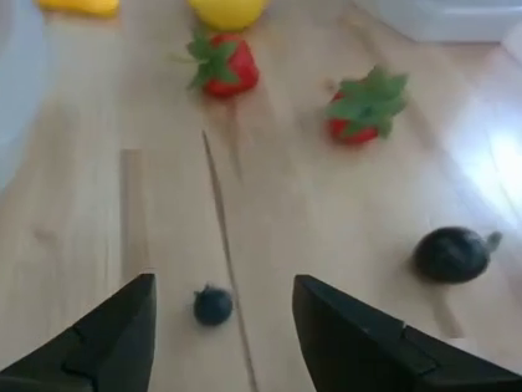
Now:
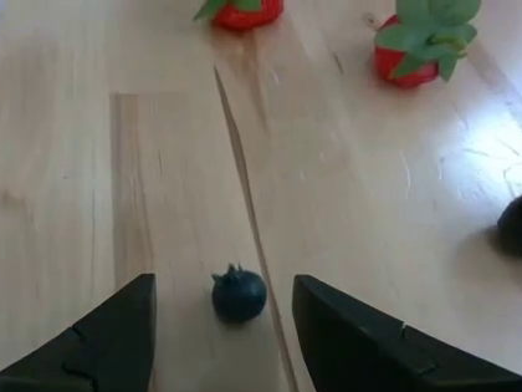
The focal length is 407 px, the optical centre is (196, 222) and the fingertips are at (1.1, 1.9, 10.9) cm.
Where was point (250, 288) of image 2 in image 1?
[219, 303]
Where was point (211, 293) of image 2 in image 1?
[193, 306]
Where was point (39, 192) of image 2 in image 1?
[64, 229]
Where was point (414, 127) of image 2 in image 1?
[358, 176]
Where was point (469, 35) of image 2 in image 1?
[398, 107]
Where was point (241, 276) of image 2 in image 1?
[213, 293]
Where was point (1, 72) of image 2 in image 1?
[35, 132]
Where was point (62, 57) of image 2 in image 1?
[82, 119]
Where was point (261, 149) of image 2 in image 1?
[237, 197]
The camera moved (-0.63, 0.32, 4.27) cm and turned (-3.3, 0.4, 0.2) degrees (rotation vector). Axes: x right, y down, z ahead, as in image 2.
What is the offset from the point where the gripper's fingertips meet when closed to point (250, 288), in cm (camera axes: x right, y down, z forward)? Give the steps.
Match in image 1: (219, 303)
Lens distortion: small
With the camera's turn undone = (219, 303) rotated by (3.3, -0.4, -0.2) degrees = (216, 279)
Parallax in x = 216 - 250 = -34 px
Pixels from centre = 216 - 196 = 20 px
Depth = (focal length * move right - pixels from centre * move ahead) / parallax = (407 * (-0.63) - 20 * 4.27) / (-34) = (-256.41 - 85.4) / (-34) = -341.81 / (-34) = 10.1 cm
Right of the camera = (x - centre x) * depth / focal length = (250 - 196) * 10.1 / 407 = 1.3 cm
Down from the camera = (y - centre y) * depth / focal length = (288 - 222) * 10.1 / 407 = 1.6 cm
From the fingertips = (right, down, depth) - fingertips = (1.3, 1.6, 10.1) - (1.1, 1.9, 10.9) = (0.2, -0.3, -0.8) cm
Would closing now pinch that exact spot? yes
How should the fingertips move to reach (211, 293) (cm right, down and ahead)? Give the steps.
Match in image 1: (193, 306)
Lens distortion: small
With the camera's turn undone = (193, 306) rotated by (3.3, -0.4, -0.2) degrees = (190, 282)
Parallax in x = 190 - 211 = -21 px
Pixels from centre = 190 - 196 = -6 px
Depth = (focal length * move right - pixels from centre * move ahead) / parallax = (407 * (-0.63) - (-6) * 4.27) / (-21) = (-256.41 - (-25.62)) / (-21) = -230.79 / (-21) = 11.0 cm
Right of the camera = (x - centre x) * depth / focal length = (211 - 196) * 11.0 / 407 = 0.4 cm
Down from the camera = (y - centre y) * depth / focal length = (293 - 222) * 11.0 / 407 = 1.9 cm
From the fingertips = (right, down, depth) - fingertips = (0.4, 1.9, 11.0) - (1.1, 1.9, 10.9) = (-0.7, 0.0, 0.1) cm
Would closing now pinch that exact spot? yes
